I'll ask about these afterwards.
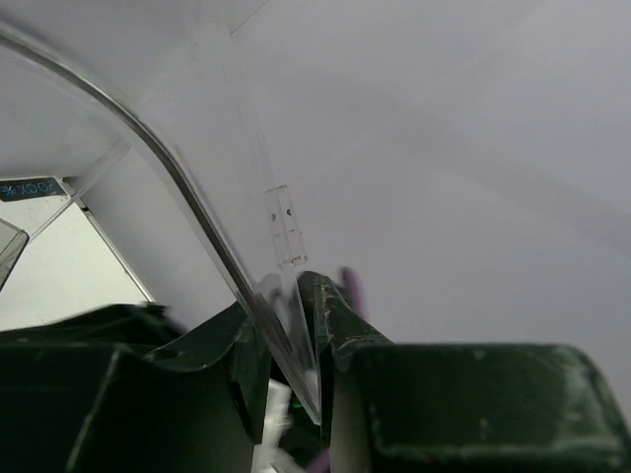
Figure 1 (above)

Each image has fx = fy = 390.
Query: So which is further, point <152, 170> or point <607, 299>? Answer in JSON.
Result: {"value": "point <152, 170>"}
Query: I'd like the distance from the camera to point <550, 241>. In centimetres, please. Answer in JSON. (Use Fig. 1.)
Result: {"value_cm": 52.5}
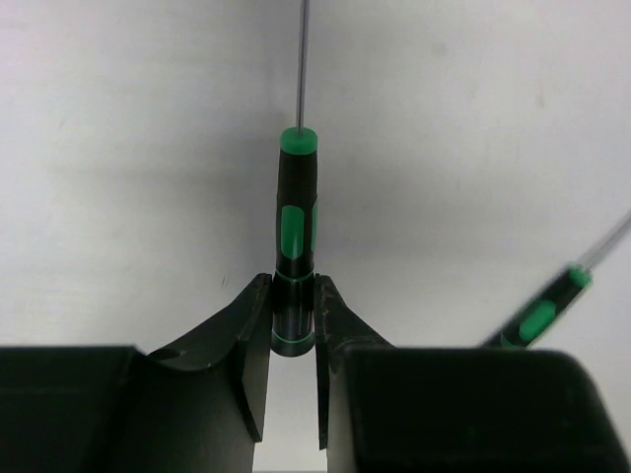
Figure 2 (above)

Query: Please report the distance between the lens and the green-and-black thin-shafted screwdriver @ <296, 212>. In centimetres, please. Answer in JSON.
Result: {"value_cm": 12.0}
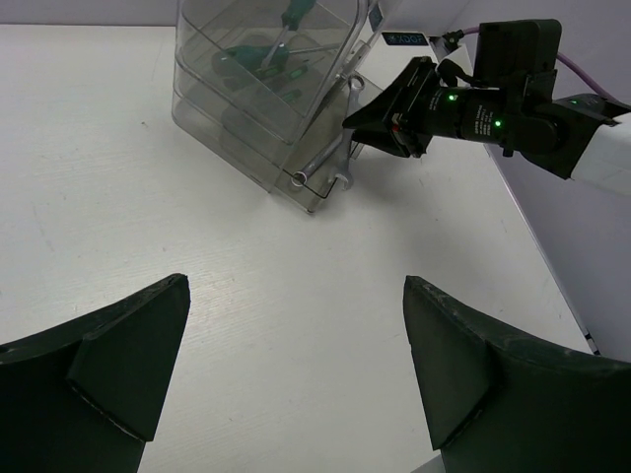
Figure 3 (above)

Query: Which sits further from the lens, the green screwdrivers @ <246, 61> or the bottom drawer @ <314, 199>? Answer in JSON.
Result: {"value": "bottom drawer"}
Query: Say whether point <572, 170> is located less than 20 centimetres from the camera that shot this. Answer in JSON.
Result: {"value": false}
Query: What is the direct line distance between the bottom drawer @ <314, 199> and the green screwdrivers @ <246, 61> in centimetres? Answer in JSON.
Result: {"value_cm": 22.6}
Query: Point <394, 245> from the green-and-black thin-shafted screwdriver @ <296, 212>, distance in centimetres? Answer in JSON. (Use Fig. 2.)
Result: {"value_cm": 5.8}
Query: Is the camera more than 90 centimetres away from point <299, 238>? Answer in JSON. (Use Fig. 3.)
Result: {"value": false}
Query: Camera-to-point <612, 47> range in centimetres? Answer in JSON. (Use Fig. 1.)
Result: {"value_cm": 46.9}
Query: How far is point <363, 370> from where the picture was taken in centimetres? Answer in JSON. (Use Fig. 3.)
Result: {"value_cm": 49.7}
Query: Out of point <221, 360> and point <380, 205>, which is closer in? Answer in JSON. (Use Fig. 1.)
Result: {"value": "point <221, 360>"}
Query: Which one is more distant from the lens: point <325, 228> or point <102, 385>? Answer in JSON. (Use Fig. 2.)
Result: {"value": "point <325, 228>"}
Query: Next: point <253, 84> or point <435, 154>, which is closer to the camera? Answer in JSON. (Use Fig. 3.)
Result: {"value": "point <253, 84>"}
